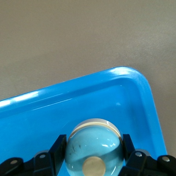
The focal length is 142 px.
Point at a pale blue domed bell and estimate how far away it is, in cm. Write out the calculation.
Location: (94, 144)
Opposite edges: (66, 147), (123, 147)
Span in pixels = 123 − 66 = 57 px
True span ≈ 5.4 cm
Depth = focal length × true span ÷ span in pixels = 142 × 5.4 ÷ 57 = 13.5 cm
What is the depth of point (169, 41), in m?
0.202
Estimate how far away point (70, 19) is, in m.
0.193
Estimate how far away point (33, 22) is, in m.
0.191
